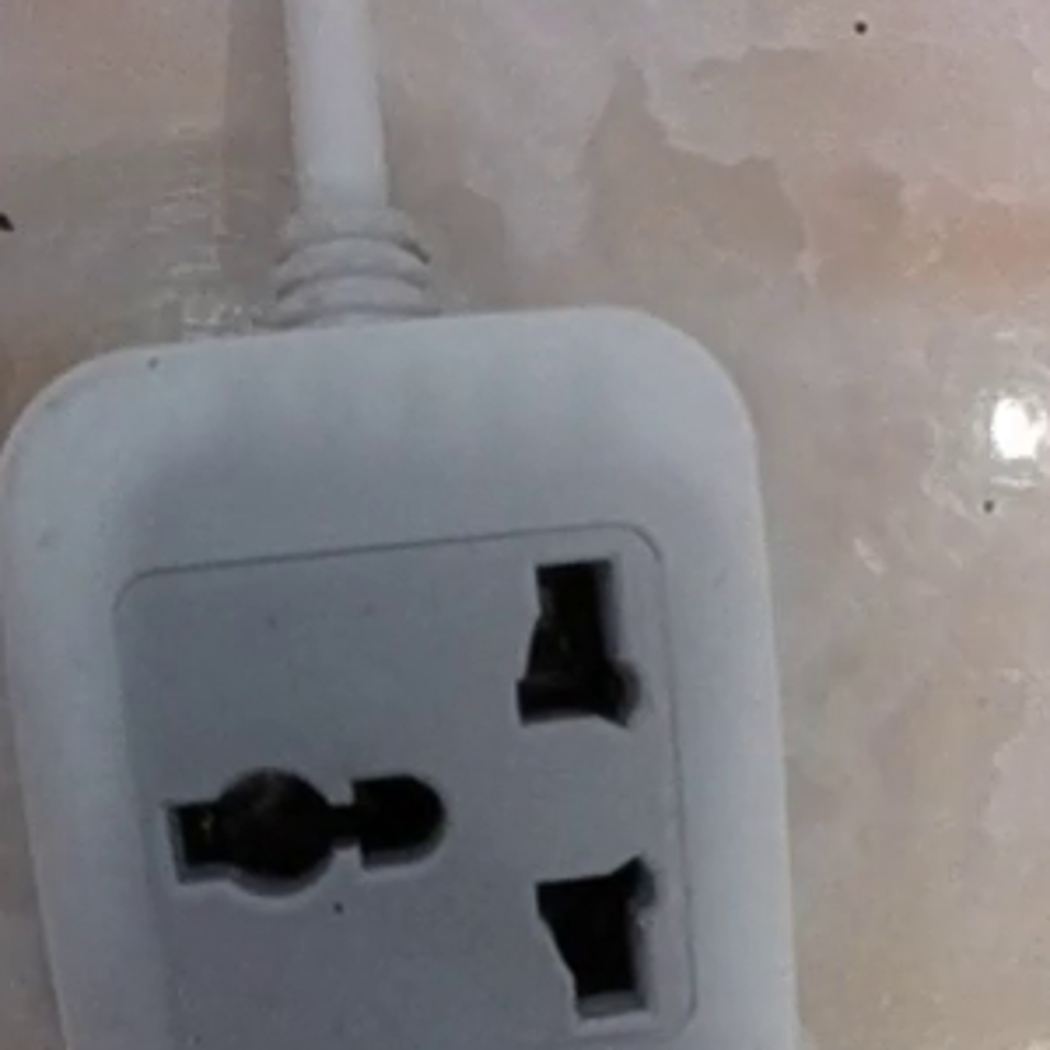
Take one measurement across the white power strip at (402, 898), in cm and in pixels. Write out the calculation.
Physical size: about 4.7 cm
Opposite edges: (51, 940), (785, 854)
Size in the image = sqrt((785 - 51)^2 + (940 - 854)^2) = 739 px
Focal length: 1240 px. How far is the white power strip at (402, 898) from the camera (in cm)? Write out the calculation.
Depth = focal length * physical size / size in the image = 1240 * 4.7 / 739 = 7.9 cm
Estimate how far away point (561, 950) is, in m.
0.08
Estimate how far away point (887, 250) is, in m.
0.11
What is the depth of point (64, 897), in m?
0.07
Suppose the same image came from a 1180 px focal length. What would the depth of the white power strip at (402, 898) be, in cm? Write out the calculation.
Depth = focal length * physical size / size in the image = 1180 * 4.7 / 739 = 7.5 cm
